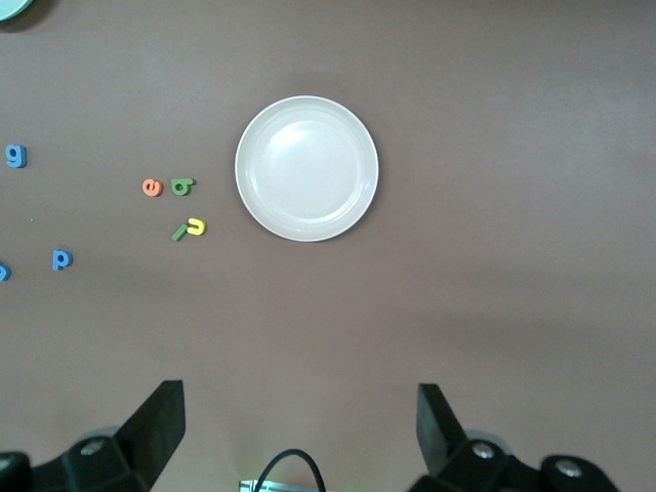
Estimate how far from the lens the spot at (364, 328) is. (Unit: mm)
613 millimeters
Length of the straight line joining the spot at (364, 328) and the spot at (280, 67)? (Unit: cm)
39.9 centimeters
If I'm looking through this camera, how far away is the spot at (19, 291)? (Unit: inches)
25.2 inches
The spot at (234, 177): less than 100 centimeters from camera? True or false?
true
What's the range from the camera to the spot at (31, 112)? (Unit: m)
0.579 meters
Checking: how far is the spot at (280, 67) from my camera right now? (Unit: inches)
21.4 inches
